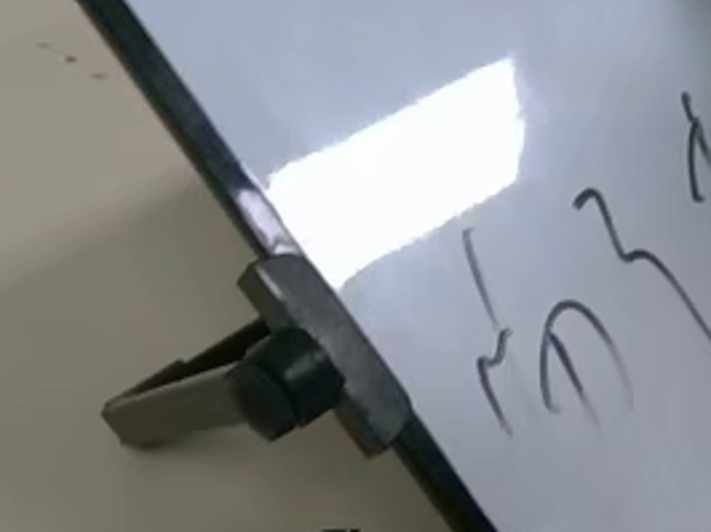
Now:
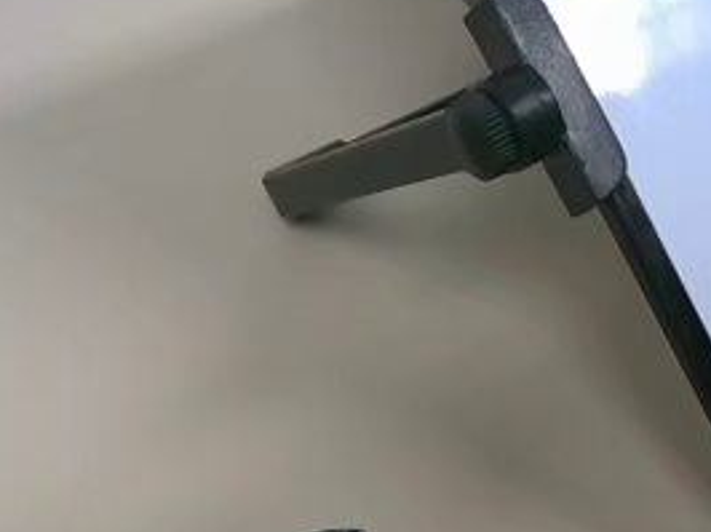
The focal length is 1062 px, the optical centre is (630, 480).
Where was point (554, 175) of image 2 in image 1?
[344, 421]
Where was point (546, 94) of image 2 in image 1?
[319, 354]
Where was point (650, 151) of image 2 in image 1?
[437, 385]
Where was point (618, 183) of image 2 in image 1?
[406, 423]
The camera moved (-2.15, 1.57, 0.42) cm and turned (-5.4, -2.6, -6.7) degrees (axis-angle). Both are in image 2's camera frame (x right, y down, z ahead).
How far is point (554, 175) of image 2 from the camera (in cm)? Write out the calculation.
Match in image 1: (344, 421)
Lens distortion: small
Corrected for the turn = (344, 421) rotated by (5.4, 2.6, 6.7) degrees = (407, 291)
Shift in x = 407 - 554 = -147 px
Pixels from centre = 407 - 630 = -223 px
Depth = (focal length * move right - pixels from centre * move ahead) / shift = (1062 * (-2.15) - (-223) * 0.42) / (-147) = (-2283.3 - (-93.66)) / (-147) = -2189.64 / (-147) = 14.9 cm
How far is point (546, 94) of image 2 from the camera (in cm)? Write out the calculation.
Match in image 1: (319, 354)
Lens distortion: small
Corrected for the turn = (319, 354) rotated by (5.4, 2.6, 6.7) degrees = (388, 220)
Shift in x = 388 - 546 = -158 px
Pixels from centre = 388 - 630 = -242 px
Depth = (focal length * move right - pixels from centre * move ahead) / shift = (1062 * (-2.15) - (-242) * 0.42) / (-158) = (-2283.3 - (-101.64)) / (-158) = -2181.66 / (-158) = 13.8 cm
